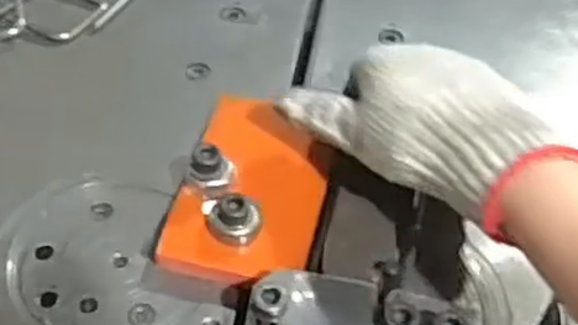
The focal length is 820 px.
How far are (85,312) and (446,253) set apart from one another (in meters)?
0.191

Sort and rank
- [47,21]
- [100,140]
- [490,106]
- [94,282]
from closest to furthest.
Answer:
[490,106] < [94,282] < [100,140] < [47,21]

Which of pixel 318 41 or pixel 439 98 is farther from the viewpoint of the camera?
pixel 318 41

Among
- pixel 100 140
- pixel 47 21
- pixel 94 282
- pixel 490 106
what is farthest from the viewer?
pixel 47 21

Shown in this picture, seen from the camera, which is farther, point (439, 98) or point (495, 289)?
point (495, 289)

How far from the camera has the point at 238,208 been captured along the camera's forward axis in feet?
1.379

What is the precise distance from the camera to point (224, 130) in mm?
476

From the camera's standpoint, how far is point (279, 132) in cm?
47.7

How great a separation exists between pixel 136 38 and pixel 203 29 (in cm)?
4.5

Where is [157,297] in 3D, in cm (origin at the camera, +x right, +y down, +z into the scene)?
(-6.7, 6.8, 41.5)

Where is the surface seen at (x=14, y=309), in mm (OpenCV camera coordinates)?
(-135, 72, 404)

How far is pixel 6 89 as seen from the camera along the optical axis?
19.66 inches

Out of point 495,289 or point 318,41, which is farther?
point 318,41

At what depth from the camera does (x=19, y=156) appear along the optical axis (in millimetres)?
465

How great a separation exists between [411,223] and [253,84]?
14.5 centimetres

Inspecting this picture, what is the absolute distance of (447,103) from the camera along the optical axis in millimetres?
381

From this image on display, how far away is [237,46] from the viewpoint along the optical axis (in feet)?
1.796

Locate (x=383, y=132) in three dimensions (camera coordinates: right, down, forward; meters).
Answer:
(0.045, -0.014, 0.392)

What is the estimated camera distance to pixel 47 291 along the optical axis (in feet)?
1.355

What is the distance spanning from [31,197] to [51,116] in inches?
2.43

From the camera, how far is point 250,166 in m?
0.464

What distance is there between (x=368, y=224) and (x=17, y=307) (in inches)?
7.13

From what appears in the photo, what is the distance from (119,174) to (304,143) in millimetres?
106
